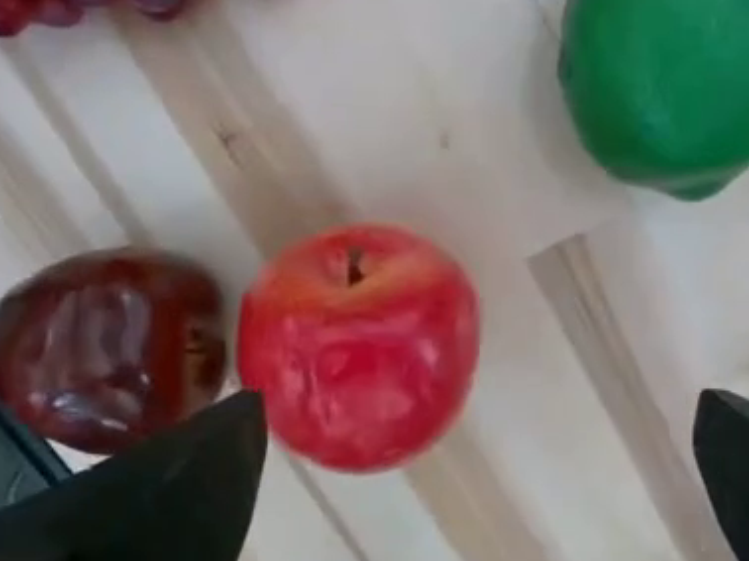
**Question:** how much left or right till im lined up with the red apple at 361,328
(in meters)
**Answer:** Left 0.026 meters

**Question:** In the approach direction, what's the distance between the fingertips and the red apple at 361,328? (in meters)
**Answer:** About 0.075 meters

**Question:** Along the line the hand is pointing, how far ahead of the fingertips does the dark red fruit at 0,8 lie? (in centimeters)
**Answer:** About 12.3 centimeters

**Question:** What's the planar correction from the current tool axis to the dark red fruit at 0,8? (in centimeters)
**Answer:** Left 14.1 centimeters, up 7.4 centimeters

